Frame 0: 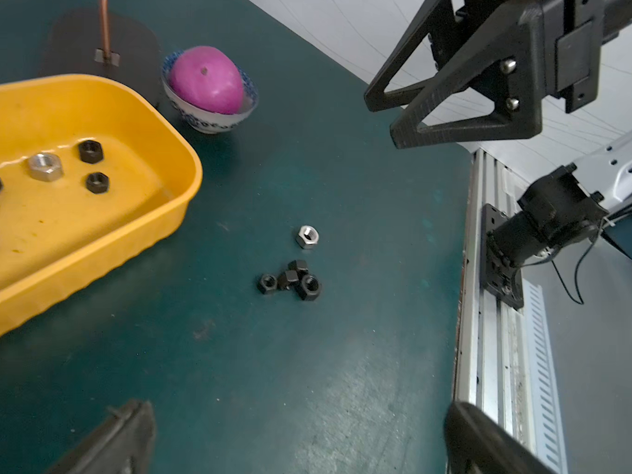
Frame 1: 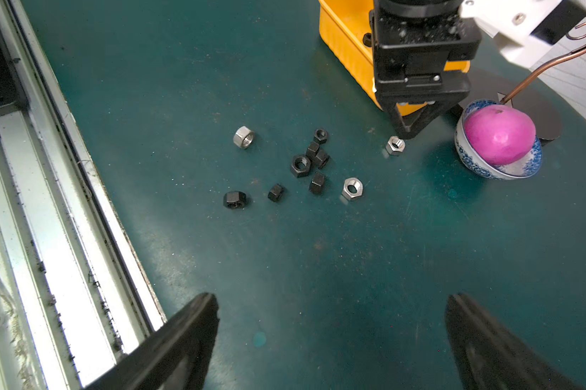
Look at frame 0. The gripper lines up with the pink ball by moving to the left.
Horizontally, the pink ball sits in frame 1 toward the right.
